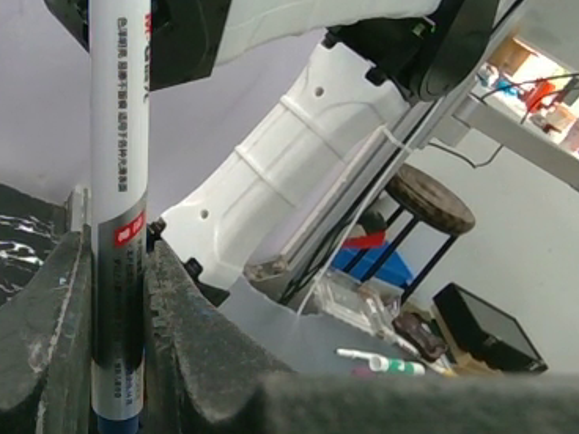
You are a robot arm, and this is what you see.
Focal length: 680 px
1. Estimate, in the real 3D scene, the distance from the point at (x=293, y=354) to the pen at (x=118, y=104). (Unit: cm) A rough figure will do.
70
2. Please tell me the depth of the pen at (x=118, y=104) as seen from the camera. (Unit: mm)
111
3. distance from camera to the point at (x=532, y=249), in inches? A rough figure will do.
113
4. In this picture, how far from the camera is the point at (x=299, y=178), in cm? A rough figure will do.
50
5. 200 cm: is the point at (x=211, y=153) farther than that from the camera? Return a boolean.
False
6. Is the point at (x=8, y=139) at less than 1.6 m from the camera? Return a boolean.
True
